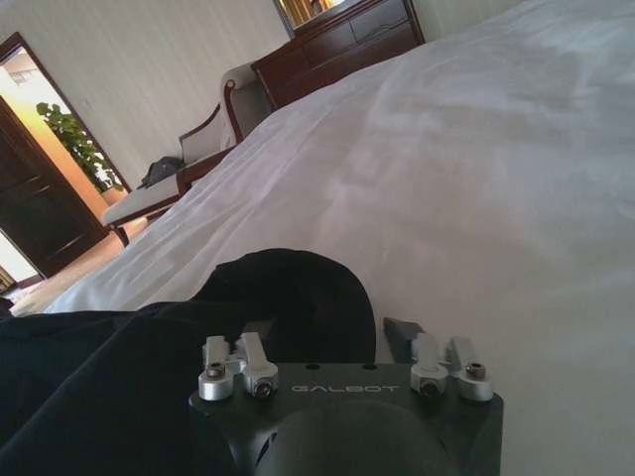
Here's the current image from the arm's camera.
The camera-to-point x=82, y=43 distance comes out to 11.3 feet.
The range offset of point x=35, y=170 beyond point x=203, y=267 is 12.5 feet.
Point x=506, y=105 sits 1.3 feet from the camera.
